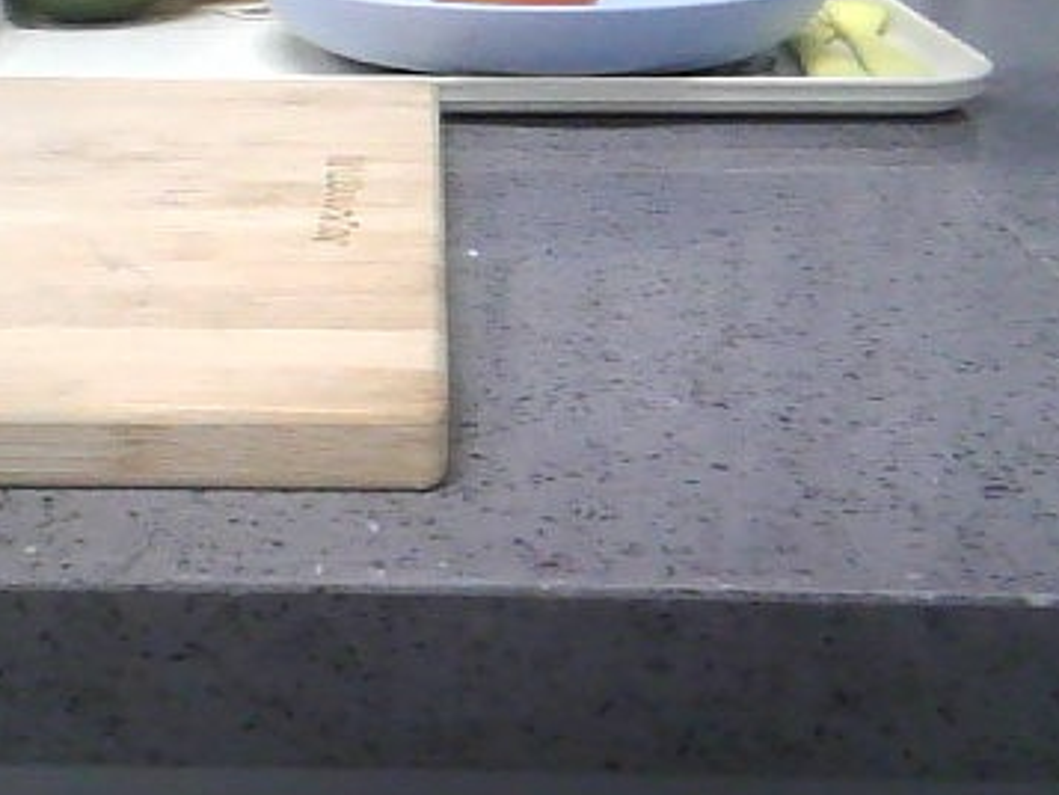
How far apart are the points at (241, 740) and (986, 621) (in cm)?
12.9
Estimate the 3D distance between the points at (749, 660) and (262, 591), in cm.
8.4
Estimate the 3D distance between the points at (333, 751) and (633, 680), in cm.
5.4
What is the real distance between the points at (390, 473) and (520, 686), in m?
0.045
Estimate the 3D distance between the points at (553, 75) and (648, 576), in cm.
26.9
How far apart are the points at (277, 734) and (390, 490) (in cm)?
4.8
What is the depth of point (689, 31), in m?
0.473
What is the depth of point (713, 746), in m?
0.256
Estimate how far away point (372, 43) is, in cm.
49.5
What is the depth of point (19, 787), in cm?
28.6
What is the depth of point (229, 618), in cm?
24.8
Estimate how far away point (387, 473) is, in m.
0.269
